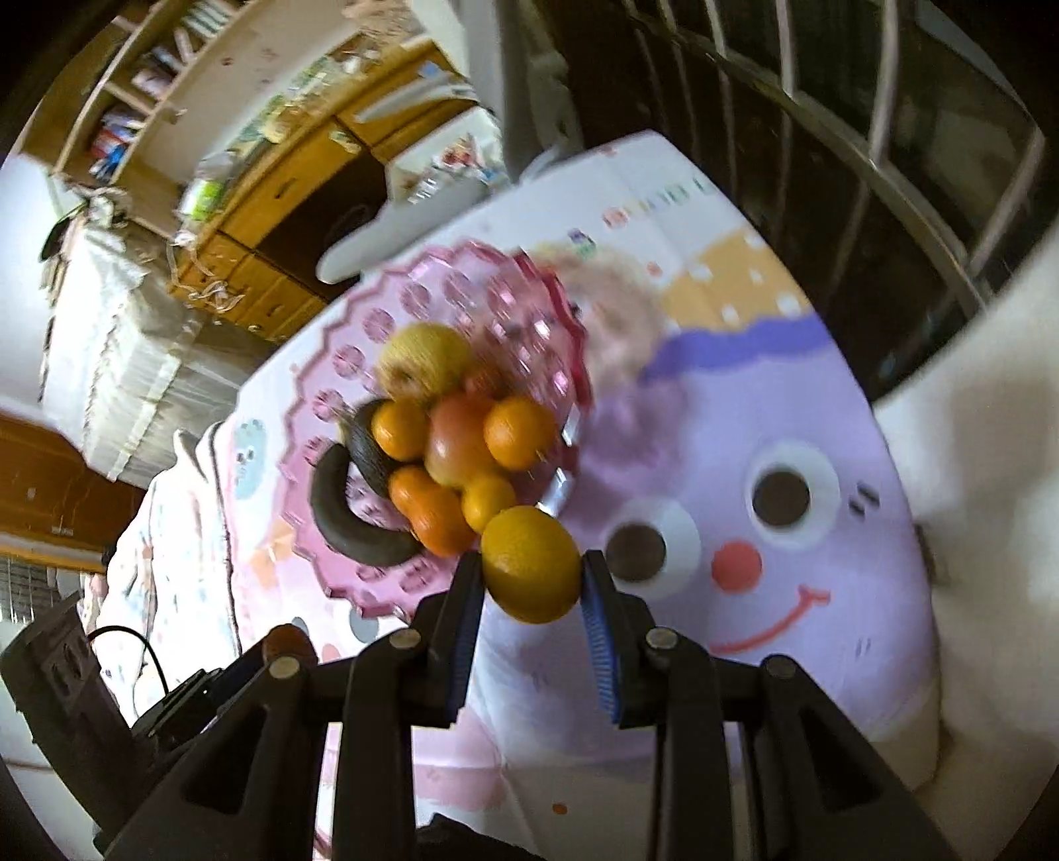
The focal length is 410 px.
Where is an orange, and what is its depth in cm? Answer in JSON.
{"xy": [530, 563], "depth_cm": 11.1}
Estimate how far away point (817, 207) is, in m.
0.282
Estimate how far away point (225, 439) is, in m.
0.743
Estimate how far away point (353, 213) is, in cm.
126.7
